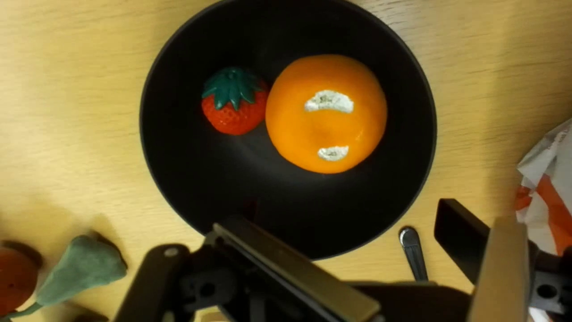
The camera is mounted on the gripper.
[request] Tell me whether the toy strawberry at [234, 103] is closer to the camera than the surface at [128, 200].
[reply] yes
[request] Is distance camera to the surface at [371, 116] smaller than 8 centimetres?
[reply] no
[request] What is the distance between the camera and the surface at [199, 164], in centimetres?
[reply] 24.3 centimetres
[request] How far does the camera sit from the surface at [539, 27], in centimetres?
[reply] 21.1 centimetres
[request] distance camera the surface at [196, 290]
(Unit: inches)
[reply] 4.3 inches
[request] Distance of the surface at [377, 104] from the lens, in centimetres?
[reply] 18.6 centimetres
